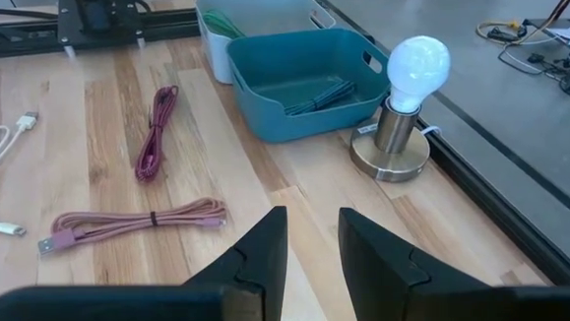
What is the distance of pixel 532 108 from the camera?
212.8cm

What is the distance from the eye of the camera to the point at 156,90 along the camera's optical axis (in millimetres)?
462

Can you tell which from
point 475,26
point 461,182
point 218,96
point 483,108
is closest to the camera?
point 461,182

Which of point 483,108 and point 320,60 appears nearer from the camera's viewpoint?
point 320,60

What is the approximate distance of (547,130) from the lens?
1.98 m

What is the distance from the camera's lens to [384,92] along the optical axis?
40.3cm

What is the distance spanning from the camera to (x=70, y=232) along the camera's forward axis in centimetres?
28.6

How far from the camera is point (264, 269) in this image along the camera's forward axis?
6.4 centimetres

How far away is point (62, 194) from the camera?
32.8 cm

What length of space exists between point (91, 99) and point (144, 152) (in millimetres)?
149

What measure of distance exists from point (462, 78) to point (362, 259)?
104.20 inches

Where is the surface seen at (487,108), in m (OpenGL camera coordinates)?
(1.320, 0.337, -2.088)

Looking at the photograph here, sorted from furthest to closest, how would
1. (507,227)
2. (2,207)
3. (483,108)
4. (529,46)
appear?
(529,46) → (483,108) → (507,227) → (2,207)

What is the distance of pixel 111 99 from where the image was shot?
0.44 metres

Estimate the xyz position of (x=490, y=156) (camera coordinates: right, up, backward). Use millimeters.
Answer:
(1137, 25, -1769)

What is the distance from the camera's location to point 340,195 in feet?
1.19

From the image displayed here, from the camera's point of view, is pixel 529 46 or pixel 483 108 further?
pixel 529 46

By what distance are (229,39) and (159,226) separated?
255 mm

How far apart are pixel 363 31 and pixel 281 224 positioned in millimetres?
2895

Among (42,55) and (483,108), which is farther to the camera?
(483,108)

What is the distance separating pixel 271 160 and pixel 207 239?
126 mm

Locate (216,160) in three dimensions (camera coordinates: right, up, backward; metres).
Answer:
(-0.082, -0.001, -0.380)

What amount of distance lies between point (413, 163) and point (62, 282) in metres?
0.37
